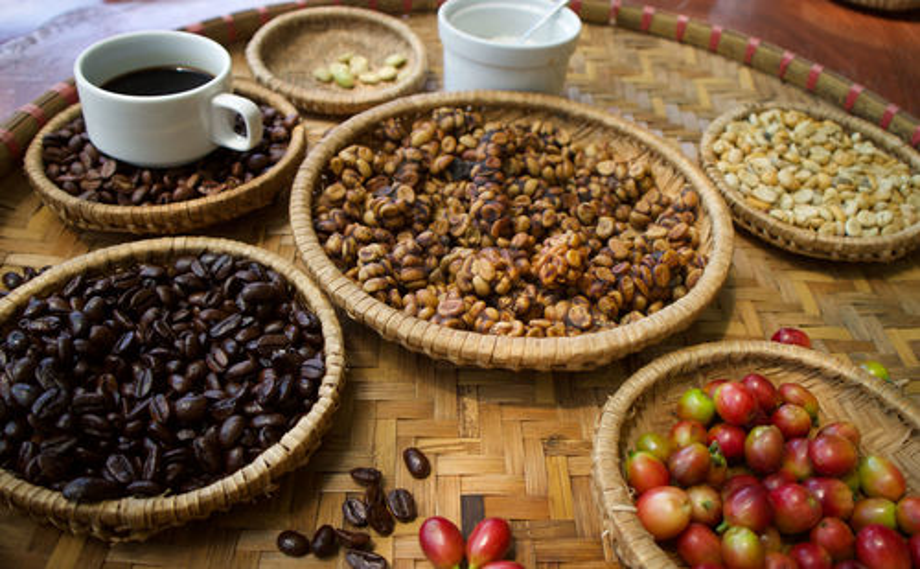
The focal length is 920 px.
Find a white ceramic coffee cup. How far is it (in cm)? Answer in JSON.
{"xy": [162, 113], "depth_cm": 45.8}
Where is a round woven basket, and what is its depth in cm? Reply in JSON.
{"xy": [497, 345], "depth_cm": 39.5}
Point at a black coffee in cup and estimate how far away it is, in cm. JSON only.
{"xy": [157, 81], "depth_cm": 48.7}
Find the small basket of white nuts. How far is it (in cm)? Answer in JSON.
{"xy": [337, 58], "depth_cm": 62.8}
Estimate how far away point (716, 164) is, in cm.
53.2
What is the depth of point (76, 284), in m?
0.412
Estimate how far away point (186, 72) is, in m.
0.496
